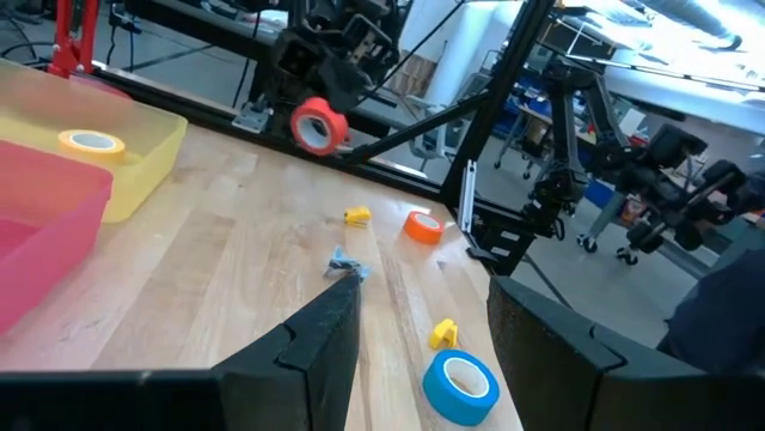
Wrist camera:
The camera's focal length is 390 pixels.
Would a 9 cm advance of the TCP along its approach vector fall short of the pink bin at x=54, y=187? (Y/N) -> Y
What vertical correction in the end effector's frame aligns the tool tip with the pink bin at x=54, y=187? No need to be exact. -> 3 cm down
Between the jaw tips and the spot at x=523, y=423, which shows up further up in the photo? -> the jaw tips
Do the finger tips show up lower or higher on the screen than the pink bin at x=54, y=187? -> lower
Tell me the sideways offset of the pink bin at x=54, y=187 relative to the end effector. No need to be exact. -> 29 cm left
